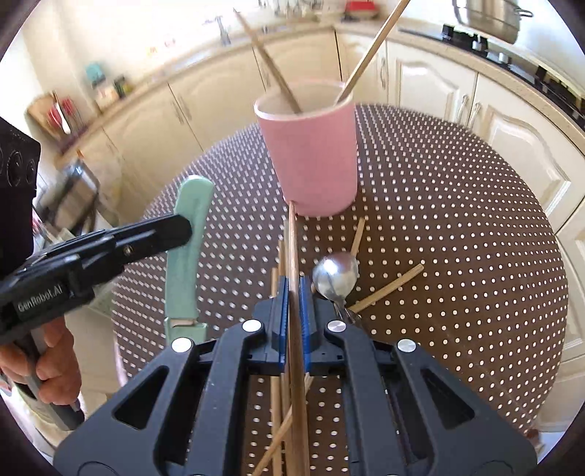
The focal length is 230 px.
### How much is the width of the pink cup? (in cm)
About 7.2 centimeters

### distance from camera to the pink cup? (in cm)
About 15.4 centimeters

